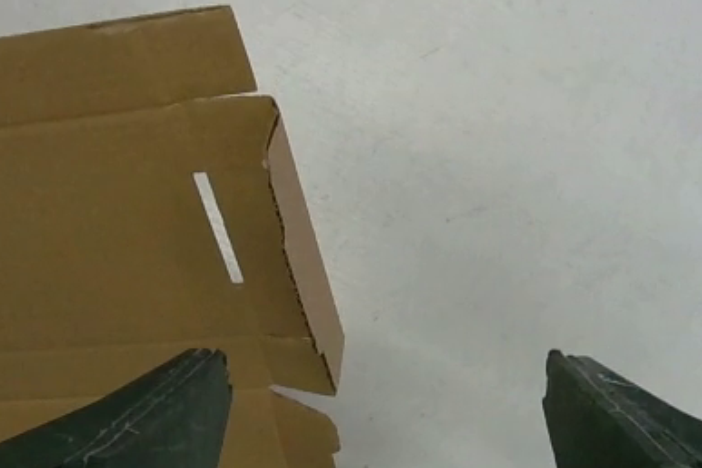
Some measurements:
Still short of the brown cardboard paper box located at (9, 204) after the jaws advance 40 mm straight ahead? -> Yes
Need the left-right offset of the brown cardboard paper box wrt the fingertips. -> Left by 106 mm
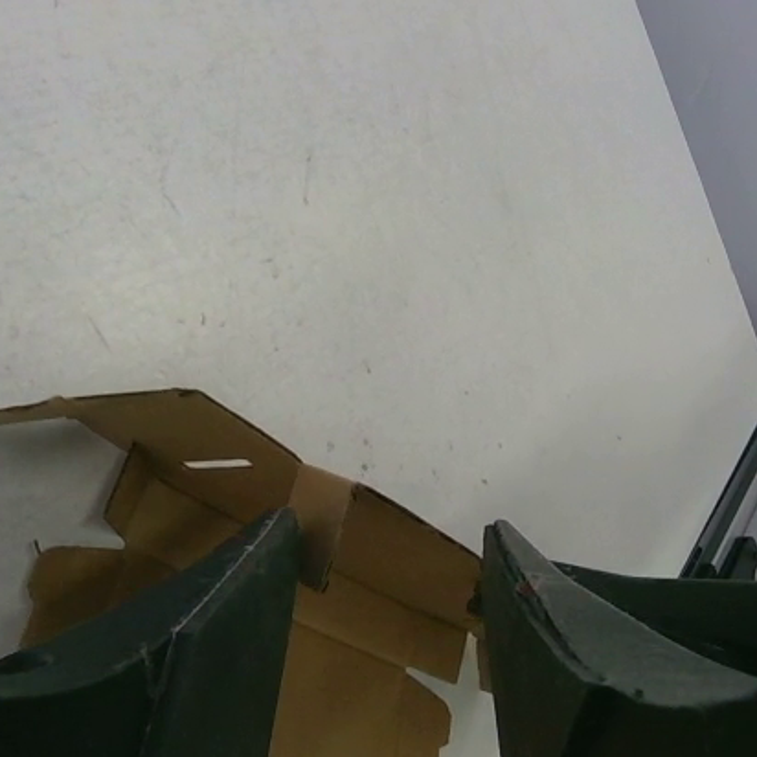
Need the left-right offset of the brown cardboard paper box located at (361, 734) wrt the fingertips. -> Left by 13 mm
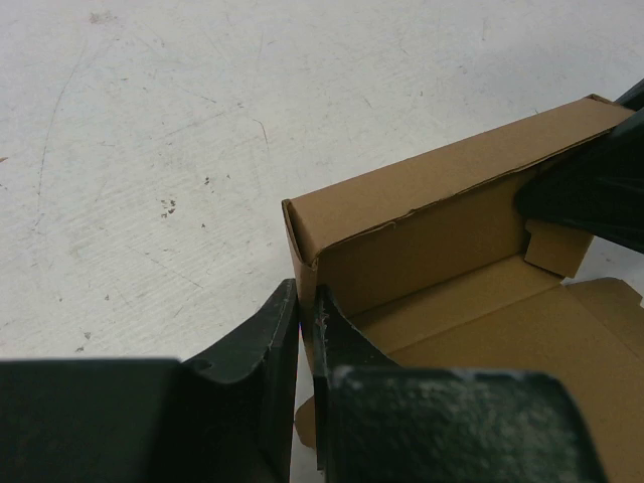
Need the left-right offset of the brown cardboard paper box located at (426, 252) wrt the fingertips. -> Right by 51 mm
